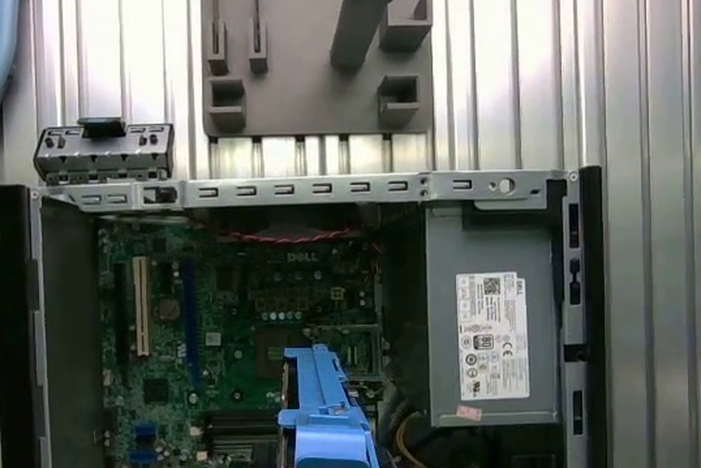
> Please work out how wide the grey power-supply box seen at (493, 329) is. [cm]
7.9 cm
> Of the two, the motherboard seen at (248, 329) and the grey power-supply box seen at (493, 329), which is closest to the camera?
The grey power-supply box
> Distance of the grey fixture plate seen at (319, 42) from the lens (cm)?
46.3 cm
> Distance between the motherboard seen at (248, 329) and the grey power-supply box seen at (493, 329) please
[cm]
21.3 cm
